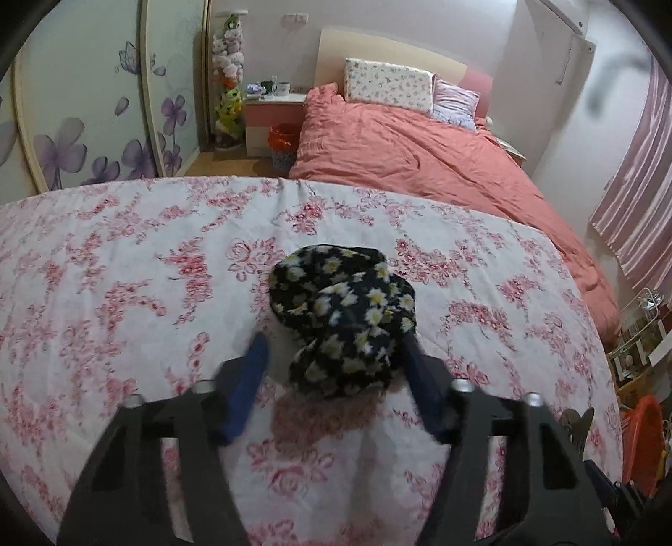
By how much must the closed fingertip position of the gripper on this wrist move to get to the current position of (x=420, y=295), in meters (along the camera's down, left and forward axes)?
(-0.021, -0.058, 0.040)

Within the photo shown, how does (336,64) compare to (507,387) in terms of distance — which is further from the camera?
(336,64)

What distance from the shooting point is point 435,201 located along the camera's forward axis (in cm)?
25.6

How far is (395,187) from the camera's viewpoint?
0.757 metres

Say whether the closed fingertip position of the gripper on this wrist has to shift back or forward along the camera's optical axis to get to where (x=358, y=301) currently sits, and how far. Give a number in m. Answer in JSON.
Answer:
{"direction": "back", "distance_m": 0.033}

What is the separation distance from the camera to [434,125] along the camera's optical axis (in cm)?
142.8

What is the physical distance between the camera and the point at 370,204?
0.229 m

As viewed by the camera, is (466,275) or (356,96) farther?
(356,96)

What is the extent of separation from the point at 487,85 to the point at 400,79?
87.6 cm

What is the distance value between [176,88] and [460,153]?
1790 millimetres

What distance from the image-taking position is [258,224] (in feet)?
0.631

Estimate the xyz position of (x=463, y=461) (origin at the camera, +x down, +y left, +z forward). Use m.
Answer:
(0.045, -0.031, 0.044)

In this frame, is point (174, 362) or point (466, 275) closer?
point (174, 362)

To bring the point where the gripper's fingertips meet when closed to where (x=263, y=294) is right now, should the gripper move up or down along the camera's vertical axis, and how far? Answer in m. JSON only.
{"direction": "up", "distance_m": 0.023}

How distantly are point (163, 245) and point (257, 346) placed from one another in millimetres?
128

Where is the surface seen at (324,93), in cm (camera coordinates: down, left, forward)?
(-116.4, 6.7, 136.4)

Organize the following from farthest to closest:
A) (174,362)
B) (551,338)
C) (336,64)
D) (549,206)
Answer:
(336,64) → (549,206) → (551,338) → (174,362)

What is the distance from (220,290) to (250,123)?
182.5 centimetres

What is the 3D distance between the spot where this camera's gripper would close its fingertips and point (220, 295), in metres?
0.075

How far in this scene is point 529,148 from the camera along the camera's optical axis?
197.5 cm

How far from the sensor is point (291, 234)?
0.620ft

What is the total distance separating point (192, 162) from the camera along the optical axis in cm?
161.8

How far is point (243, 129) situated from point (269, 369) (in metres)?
2.033

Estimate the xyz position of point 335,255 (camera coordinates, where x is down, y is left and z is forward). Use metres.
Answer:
(-0.008, 0.000, 0.112)

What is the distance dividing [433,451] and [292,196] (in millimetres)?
219

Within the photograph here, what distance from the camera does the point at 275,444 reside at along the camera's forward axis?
0.328 ft

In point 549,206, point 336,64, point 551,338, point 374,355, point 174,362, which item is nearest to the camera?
point 374,355
